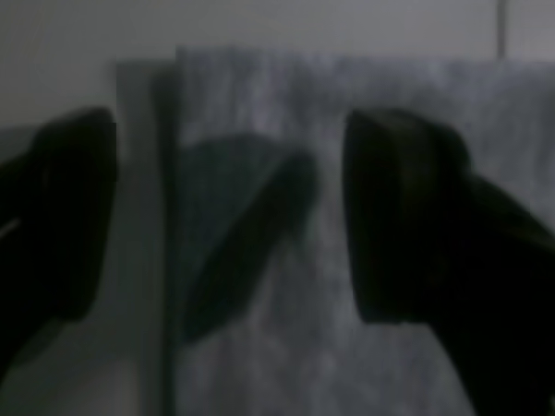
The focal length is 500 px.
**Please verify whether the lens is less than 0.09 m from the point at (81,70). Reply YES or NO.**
NO

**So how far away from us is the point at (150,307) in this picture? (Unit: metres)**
The point at (150,307) sits about 0.127 m away.

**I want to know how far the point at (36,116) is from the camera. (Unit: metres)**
I'd say 0.120 m.

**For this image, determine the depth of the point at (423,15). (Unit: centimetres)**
13.9 cm from the camera.

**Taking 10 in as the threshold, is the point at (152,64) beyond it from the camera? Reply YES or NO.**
NO

